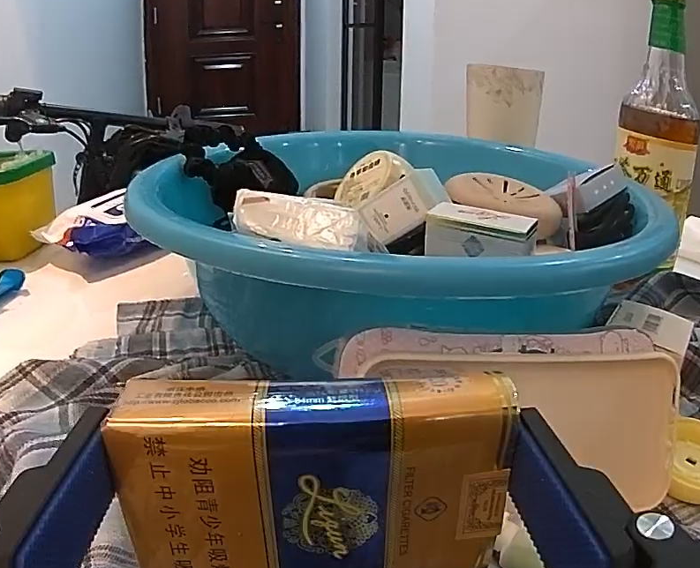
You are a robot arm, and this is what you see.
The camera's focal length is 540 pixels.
point (643, 170) vs the basin at (402, 280) farther - point (643, 170)
camera-nearest of point (5, 227) and point (464, 48) - point (5, 227)
which nearer point (139, 39) or point (264, 338) - point (264, 338)
depth of point (25, 241) - 442 mm
distance camera to point (478, 9) - 1508 mm
range point (139, 39) to the basin at (402, 280) - 3960 mm
